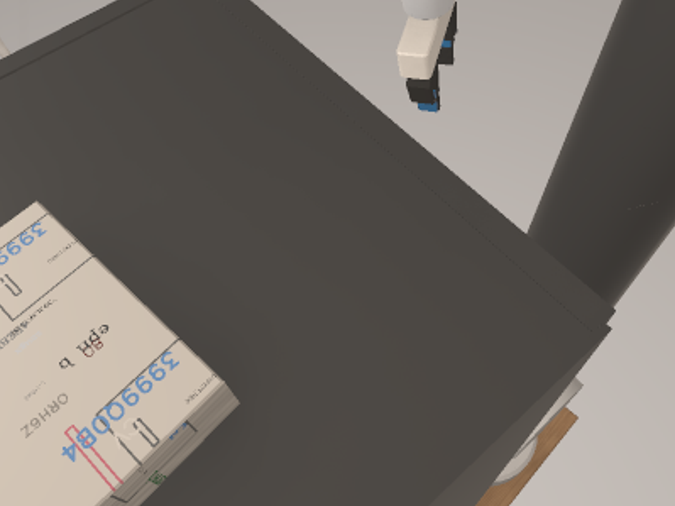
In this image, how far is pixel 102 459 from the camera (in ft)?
0.634

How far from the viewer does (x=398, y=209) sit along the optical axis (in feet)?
0.850

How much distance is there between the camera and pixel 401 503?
0.203m

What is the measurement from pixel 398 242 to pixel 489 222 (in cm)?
3.8

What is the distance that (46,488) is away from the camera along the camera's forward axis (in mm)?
190

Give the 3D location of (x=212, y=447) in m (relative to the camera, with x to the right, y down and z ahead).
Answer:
(-0.042, 0.066, 0.217)

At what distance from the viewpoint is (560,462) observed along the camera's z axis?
1.293m

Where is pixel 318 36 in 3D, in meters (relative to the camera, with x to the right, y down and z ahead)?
(-0.058, -0.693, 1.978)

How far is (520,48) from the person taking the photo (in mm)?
1890

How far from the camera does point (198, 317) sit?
242mm

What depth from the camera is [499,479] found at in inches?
25.50

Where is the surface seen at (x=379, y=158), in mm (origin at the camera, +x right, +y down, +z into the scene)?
(19, -42, 273)

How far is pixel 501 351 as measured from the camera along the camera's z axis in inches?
8.88
